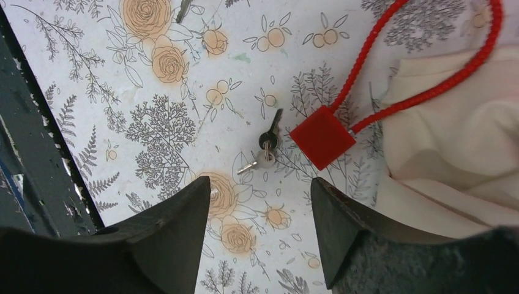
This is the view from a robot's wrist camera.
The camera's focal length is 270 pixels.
The arm's lateral step to align the jaws with the beige garment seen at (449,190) is 9.9 cm to the right.
